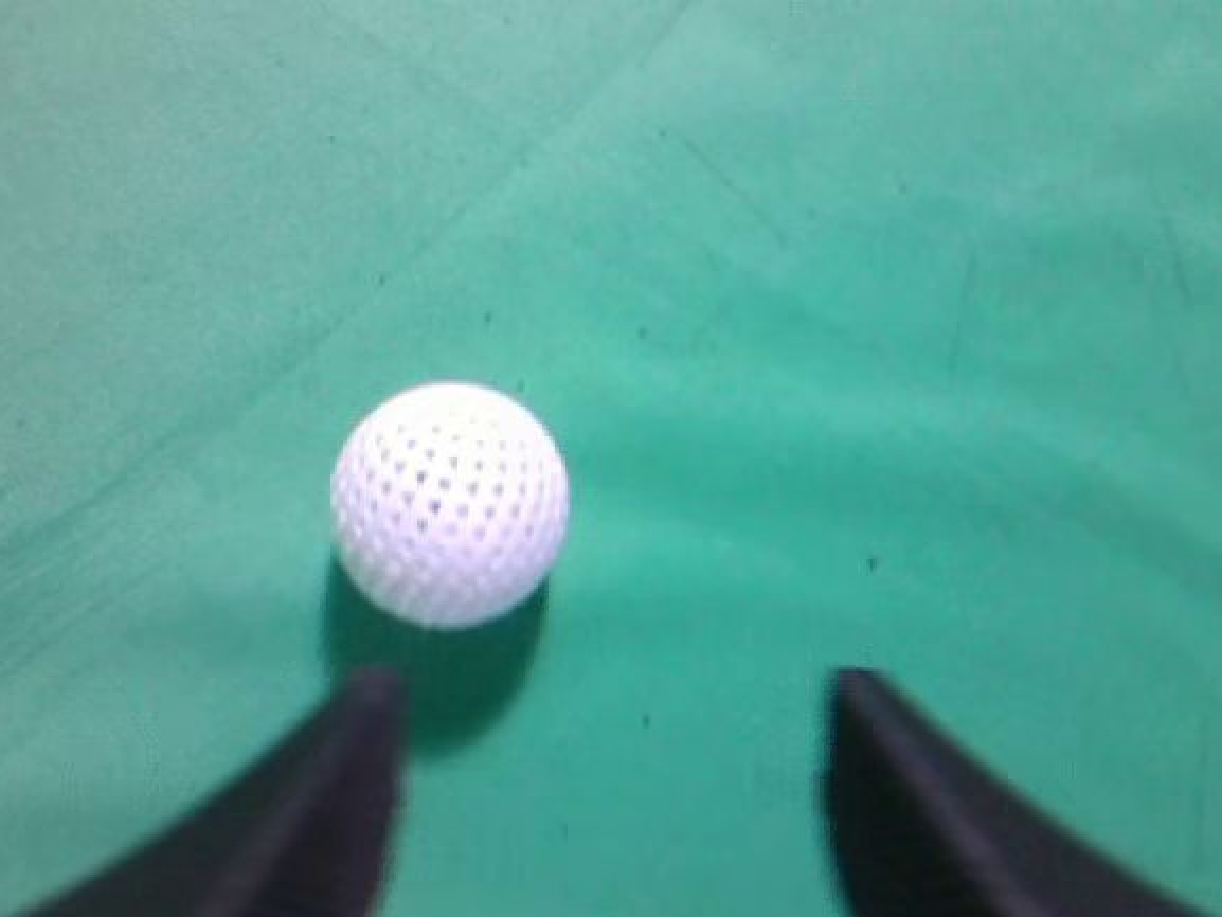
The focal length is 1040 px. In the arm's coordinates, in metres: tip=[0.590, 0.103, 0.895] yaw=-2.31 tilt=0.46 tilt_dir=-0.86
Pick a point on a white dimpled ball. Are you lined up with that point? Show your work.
White dimpled ball: pixel (447, 492)
Going straight down, the gripper lands at: (591, 678)
Gap right in the image ≈ -0.023 m
Gap up in the image ≈ 0.032 m
Image right, in the arm's axes = (cos(yaw), sin(yaw)) = (cos(-2.31), sin(-2.31)) = (-0.674, -0.739)
Image up, in the arm's axes = (-sin(yaw), cos(yaw)) = (0.739, -0.674)
Move = gap right × image right + gap up × image up = -0.023 × (-0.674, -0.739) + 0.032 × (0.739, -0.674) = (0.039, -0.005) m
New position = tip + move = (0.590, 0.103) + (0.039, -0.005) = (0.629, 0.098) m
Length of the move = √(0.039² + (-0.005)²) = 0.039 m
Lined up (within 0.02 m)? 0.039 ≥ 0.02, so no
